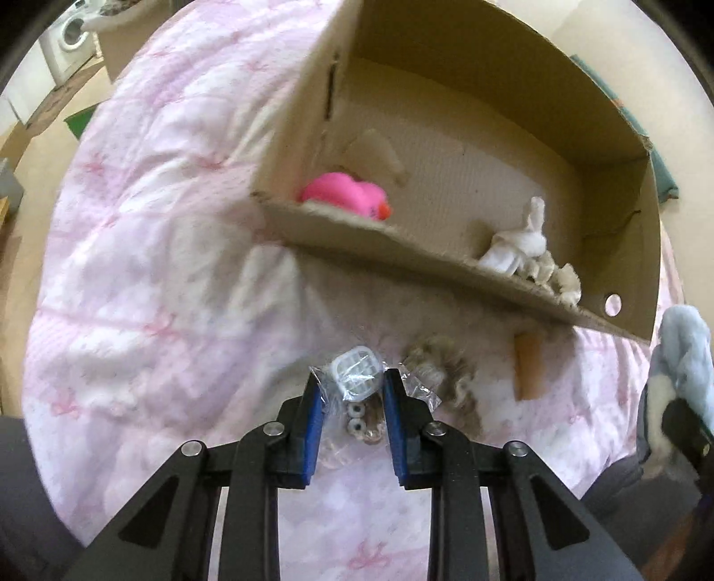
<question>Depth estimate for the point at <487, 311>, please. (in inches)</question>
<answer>Along the camera's viewing axis, the point at <487, 311> is 7.0 in out.</answer>
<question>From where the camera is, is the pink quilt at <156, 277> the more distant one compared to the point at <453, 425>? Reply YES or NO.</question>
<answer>NO</answer>
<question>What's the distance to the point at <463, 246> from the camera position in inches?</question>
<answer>Seen from the camera, the point at <463, 246> lies at a depth of 7.2 in.</answer>
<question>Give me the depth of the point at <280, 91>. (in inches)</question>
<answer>From the lens, the point at <280, 91> is about 7.2 in away.</answer>
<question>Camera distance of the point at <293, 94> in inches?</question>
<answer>The point at <293, 94> has a depth from the camera of 2.7 in.</answer>
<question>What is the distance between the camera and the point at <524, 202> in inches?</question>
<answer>The estimated depth of the point at <524, 202> from the camera is 7.6 in.</answer>
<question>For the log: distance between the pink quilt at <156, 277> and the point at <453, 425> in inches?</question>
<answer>The direct distance between the pink quilt at <156, 277> and the point at <453, 425> works out to 7.8 in.</answer>
